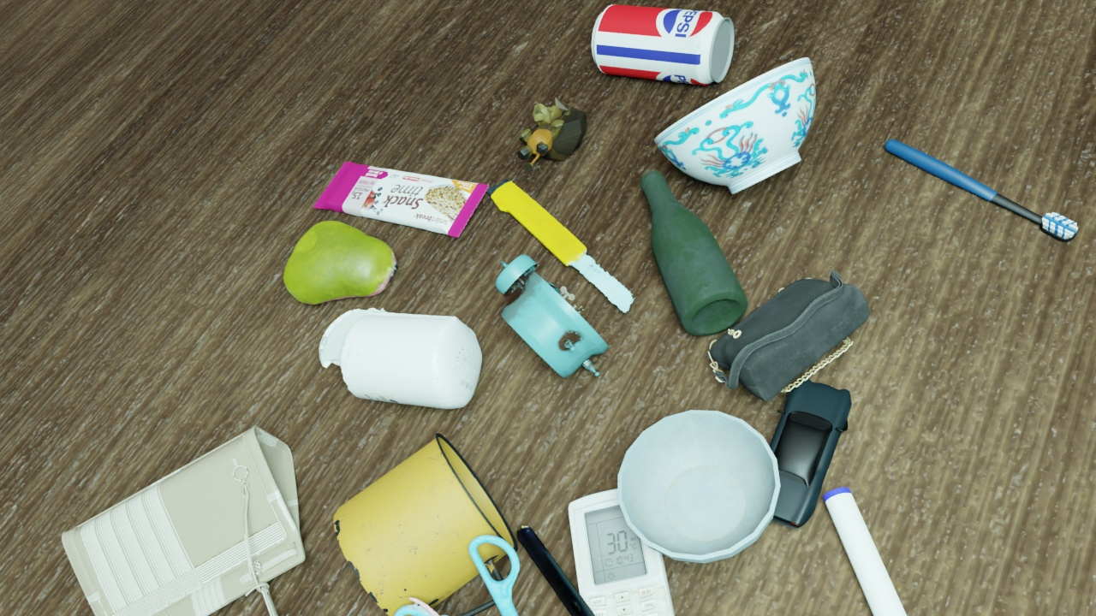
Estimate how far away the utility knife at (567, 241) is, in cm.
73.2
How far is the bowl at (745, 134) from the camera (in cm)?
68.4
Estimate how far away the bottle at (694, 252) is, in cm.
67.0
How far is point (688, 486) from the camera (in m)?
0.51
